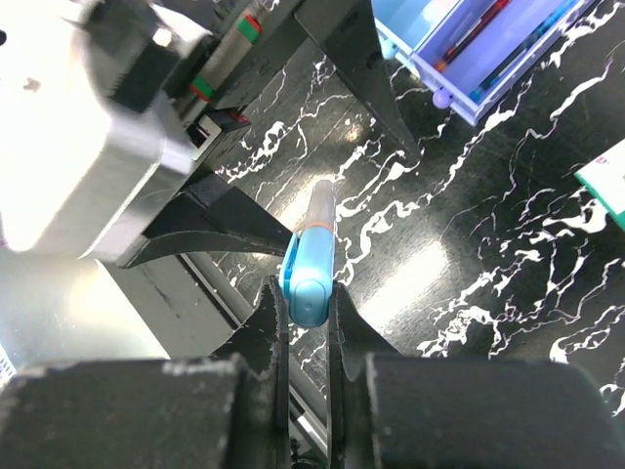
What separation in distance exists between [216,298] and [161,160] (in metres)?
0.470

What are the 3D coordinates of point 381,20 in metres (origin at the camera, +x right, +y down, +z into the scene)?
(0.067, -0.226, 0.392)

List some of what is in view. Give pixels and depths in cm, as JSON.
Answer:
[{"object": "blue marker", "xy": [310, 264], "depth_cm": 12.7}]

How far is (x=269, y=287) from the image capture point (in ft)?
0.439

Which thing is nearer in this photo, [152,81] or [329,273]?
[152,81]

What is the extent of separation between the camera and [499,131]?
1.225ft

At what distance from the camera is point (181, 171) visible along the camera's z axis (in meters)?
0.087

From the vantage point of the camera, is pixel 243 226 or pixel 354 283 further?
pixel 354 283

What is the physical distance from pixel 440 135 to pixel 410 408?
15.83 inches

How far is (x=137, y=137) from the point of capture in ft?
0.248

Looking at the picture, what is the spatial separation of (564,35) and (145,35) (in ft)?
1.339

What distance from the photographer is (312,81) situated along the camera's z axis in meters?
0.447

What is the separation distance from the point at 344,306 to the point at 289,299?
0.021 m

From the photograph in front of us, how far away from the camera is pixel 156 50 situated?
7.0 centimetres

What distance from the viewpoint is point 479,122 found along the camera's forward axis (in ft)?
1.246

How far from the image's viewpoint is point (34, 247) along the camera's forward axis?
84 mm

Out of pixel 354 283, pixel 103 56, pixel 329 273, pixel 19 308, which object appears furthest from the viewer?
pixel 19 308

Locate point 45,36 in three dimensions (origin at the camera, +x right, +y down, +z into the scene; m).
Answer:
(-0.053, -0.040, 0.075)
